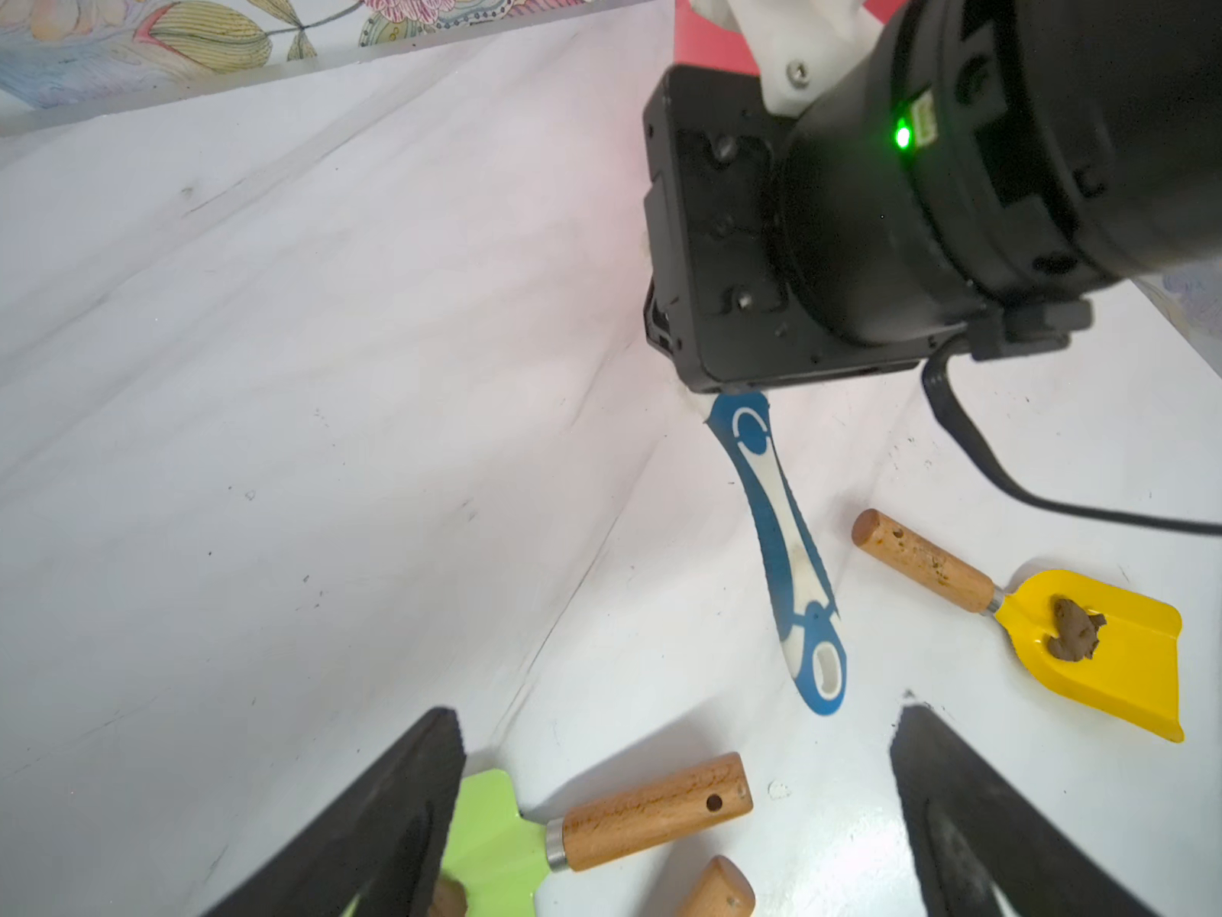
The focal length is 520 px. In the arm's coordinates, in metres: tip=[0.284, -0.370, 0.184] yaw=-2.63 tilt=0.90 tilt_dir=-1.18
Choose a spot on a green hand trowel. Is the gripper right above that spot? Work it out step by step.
Green hand trowel: at (501, 854)
Going straight down, the gripper lands at: (627, 711)
Gap right in the image ≈ -0.052 m
Gap up in the image ≈ -0.051 m
Image right, in the arm's axes = (cos(yaw), sin(yaw)) = (cos(-2.63), sin(-2.63)) = (-0.872, -0.490)
Image up, in the arm's axes = (-sin(yaw), cos(yaw)) = (0.490, -0.872)
Move = gap right · image right + gap up · image up = -0.052 · (-0.872, -0.490) + (-0.051) · (0.490, -0.872) = (0.020, 0.070) m
Target = tip + move = (0.284, -0.370) + (0.020, 0.070) = (0.304, -0.300) m
Length of the move = √(0.020² + 0.070²) = 0.073 m
Lined up (within 0.02 m)? 0.073 ≥ 0.02, so no
